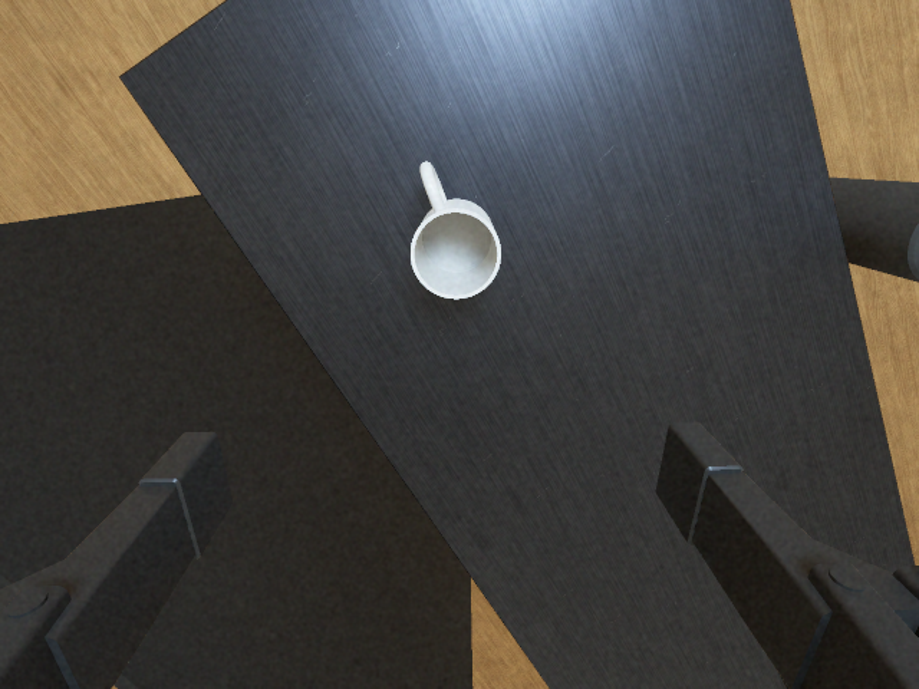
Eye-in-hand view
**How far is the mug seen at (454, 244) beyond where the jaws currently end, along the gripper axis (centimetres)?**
34.3 cm

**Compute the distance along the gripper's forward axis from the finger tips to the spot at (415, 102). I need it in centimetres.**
34.9 cm

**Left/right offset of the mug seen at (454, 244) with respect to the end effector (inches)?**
0.4 in to the right

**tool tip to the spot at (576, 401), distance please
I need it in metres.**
0.409 m

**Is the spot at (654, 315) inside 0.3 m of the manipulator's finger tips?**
no

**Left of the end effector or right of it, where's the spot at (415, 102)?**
left

